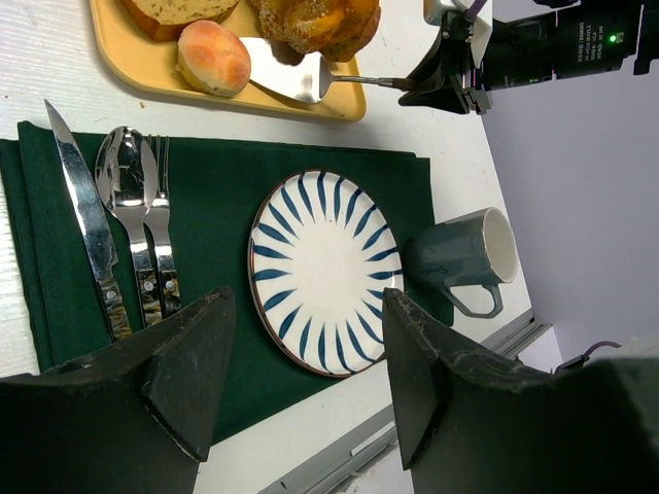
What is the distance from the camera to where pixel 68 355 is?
245mm

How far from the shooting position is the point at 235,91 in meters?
0.354

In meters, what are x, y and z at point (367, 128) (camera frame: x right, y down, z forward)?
(0.058, -0.158, 0.518)

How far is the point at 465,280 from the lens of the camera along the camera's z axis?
1.468 feet

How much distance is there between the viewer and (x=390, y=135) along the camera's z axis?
551 millimetres

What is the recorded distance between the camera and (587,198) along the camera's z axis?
72.7cm

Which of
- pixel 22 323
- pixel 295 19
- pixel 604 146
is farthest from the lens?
pixel 604 146

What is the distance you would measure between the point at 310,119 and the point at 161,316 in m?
0.272

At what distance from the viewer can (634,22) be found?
310mm

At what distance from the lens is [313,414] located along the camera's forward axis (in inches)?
14.83

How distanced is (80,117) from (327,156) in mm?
227

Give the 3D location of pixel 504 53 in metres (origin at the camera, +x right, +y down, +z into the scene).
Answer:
(0.161, -0.175, 0.354)

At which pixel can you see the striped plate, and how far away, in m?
[318, 262], 0.398 m

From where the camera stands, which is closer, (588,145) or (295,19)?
(295,19)

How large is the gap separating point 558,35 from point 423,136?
27.9cm

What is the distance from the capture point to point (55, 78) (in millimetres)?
280

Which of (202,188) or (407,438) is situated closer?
(407,438)

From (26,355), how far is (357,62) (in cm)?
48.3
